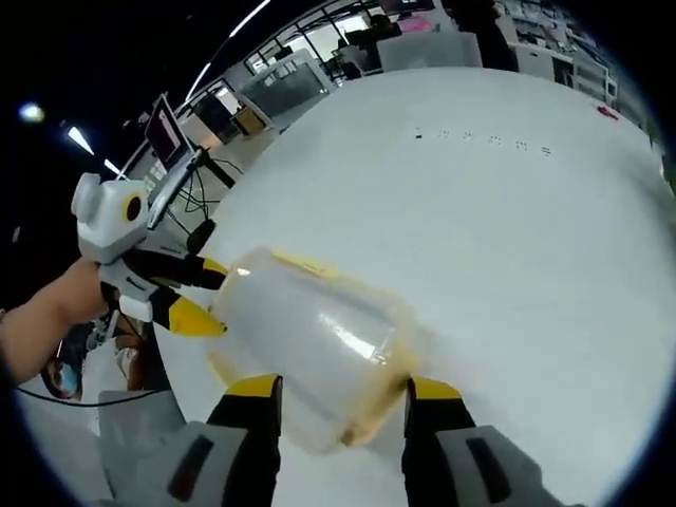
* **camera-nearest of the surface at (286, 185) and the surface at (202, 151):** The surface at (286, 185).
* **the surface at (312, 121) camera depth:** 55 centimetres.
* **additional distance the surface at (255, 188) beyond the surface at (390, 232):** 23 centimetres.
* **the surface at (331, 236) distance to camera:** 28 centimetres.
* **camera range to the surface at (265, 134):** 319 centimetres.
